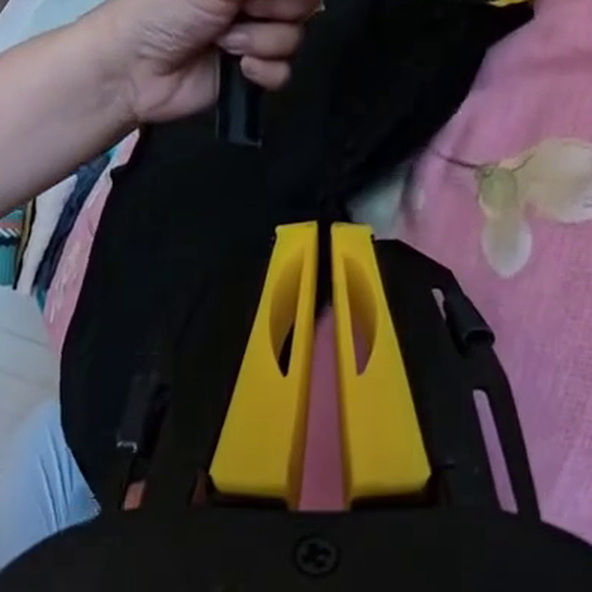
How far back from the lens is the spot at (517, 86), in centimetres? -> Close to 16.4 cm.
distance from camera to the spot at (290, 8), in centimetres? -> The camera is 16.0 cm from the spot at (290, 8).
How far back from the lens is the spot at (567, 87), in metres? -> It's 0.144 m away.
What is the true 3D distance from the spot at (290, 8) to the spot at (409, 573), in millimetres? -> It's about 199 mm.
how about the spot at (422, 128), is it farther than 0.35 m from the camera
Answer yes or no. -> No.
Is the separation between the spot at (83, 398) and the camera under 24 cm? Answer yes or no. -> No.
